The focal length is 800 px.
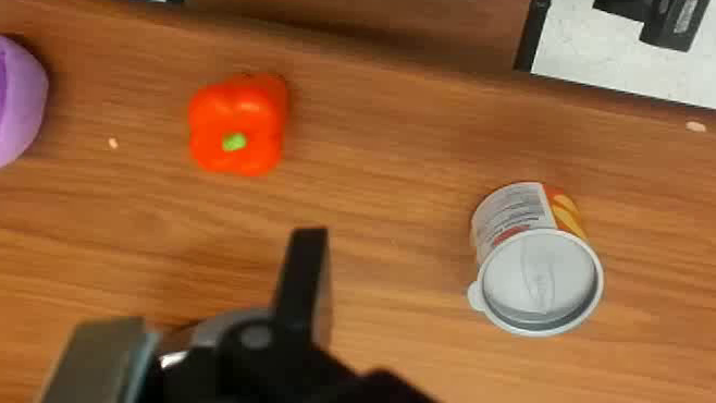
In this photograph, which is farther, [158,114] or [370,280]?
[370,280]

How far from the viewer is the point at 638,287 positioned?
18.38 inches

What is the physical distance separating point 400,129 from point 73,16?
0.587 ft

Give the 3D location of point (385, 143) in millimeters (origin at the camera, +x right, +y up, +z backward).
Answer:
(16, 32, -438)

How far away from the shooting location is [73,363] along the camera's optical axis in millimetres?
109

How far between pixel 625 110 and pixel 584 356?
164 millimetres

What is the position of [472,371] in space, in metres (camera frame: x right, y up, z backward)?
(0.073, -0.108, -0.506)

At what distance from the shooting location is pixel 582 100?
1.374ft

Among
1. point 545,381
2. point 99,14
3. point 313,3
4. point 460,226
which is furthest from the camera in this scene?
point 313,3

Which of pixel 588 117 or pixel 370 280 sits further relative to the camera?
pixel 370 280

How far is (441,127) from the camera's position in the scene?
1.411 feet

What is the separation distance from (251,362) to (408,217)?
13.78 inches

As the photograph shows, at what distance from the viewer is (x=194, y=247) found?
0.478m

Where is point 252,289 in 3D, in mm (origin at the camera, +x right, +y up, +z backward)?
(-63, -53, -489)

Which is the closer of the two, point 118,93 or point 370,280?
point 118,93

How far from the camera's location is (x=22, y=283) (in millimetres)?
498

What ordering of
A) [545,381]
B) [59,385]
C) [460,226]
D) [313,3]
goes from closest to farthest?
[59,385] < [460,226] < [545,381] < [313,3]

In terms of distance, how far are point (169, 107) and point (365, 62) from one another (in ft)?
0.358

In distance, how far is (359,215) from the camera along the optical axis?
0.459m

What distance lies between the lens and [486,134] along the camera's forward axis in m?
0.430

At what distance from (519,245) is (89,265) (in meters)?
0.257

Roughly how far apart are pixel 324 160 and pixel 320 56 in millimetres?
60

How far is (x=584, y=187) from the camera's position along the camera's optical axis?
0.439 meters
